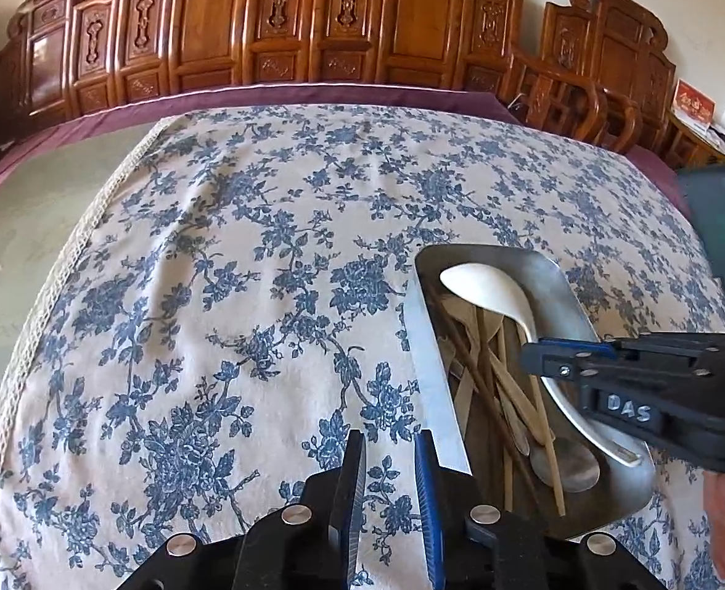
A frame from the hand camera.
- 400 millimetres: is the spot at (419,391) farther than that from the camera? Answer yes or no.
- No.
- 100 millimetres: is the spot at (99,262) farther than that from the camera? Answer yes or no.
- Yes.
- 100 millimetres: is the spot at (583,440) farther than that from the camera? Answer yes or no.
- Yes.
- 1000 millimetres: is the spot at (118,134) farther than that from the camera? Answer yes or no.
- No.
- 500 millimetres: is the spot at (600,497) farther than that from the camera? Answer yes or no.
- No.
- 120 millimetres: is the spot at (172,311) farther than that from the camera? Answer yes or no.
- Yes.
